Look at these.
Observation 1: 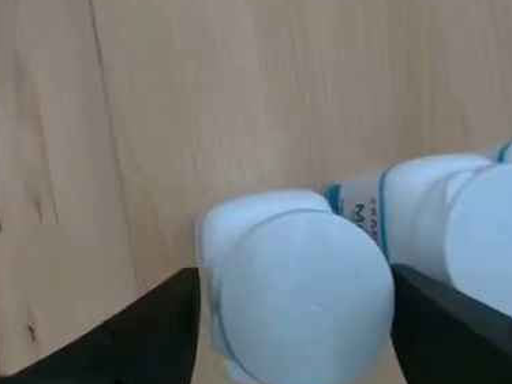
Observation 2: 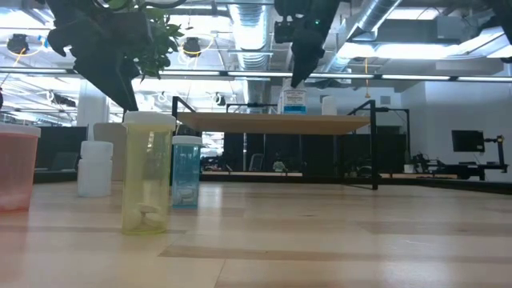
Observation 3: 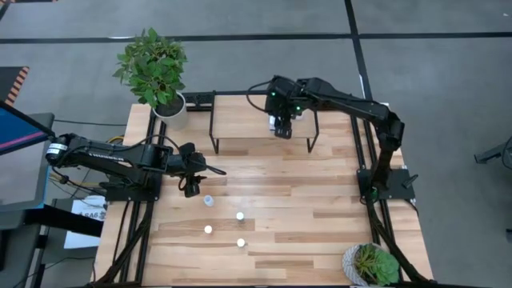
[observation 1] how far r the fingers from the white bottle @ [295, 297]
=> 19 mm
